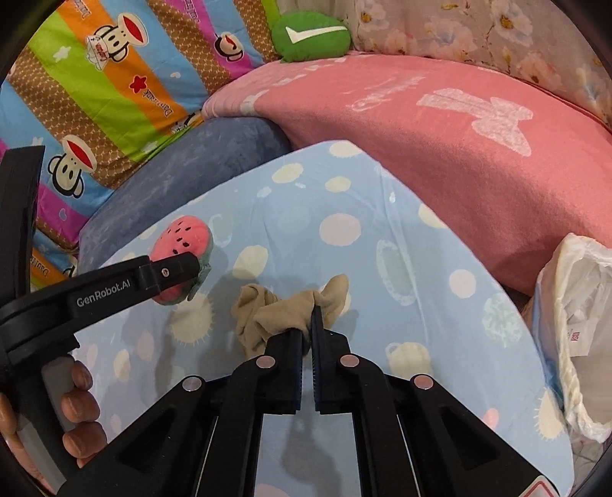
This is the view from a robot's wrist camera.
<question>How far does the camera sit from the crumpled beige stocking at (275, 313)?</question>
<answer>About 0.116 metres</answer>
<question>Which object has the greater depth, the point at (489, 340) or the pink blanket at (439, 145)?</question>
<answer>The pink blanket at (439, 145)</answer>
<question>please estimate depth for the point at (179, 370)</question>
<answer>About 0.205 metres</answer>
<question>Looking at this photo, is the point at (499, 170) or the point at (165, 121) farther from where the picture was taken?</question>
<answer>The point at (165, 121)</answer>
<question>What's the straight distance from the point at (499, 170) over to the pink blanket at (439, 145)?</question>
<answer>About 0.095 metres</answer>
